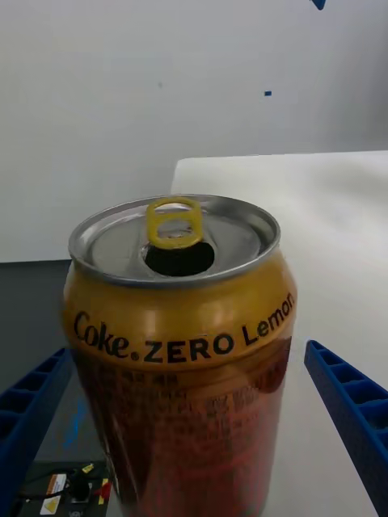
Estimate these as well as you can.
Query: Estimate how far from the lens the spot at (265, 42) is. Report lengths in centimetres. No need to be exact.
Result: about 135 centimetres
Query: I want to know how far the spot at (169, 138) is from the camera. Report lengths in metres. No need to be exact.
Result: about 1.54 metres
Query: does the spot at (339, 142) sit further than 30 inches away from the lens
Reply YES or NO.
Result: YES
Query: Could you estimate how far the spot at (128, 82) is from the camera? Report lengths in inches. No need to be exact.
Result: about 55 inches
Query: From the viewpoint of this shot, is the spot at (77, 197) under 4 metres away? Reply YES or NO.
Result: YES
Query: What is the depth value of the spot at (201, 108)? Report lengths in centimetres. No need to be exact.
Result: about 147 centimetres
